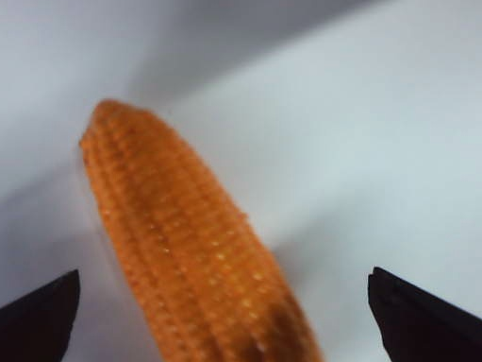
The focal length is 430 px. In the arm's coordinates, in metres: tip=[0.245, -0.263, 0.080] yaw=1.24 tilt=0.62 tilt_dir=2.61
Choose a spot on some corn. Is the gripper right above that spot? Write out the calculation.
Corn: at (200, 273)
Going straight down, the gripper lands at: (221, 285)
Offset right in the image ~ -0.008 m
Offset up in the image ~ 0.004 m
Image right, in the arm's axes = (cos(yaw), sin(yaw)) = (cos(1.24), sin(1.24)) = (0.325, 0.946)
Image up, in the arm's axes = (-sin(yaw), cos(yaw)) = (-0.946, 0.325)
Move = offset right * image right + offset up * image up = -0.008 * (0.325, 0.946) + 0.004 * (-0.946, 0.325) = (-0.006, -0.006) m
Target = tip + move = (0.245, -0.263) + (-0.006, -0.006) = (0.239, -0.269) m
Distance to move = sqrt((-0.006)**2 + (-0.006)**2) = 0.008 m
Lined up (within 0.02 m)? 0.008 < 0.02, so yes
